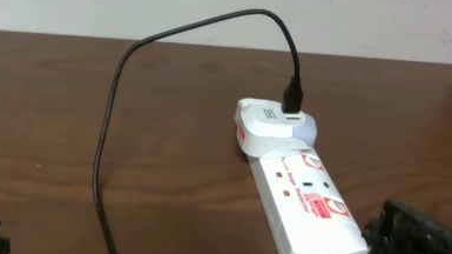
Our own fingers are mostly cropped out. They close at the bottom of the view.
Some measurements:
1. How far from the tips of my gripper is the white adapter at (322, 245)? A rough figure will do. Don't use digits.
twenty-two centimetres
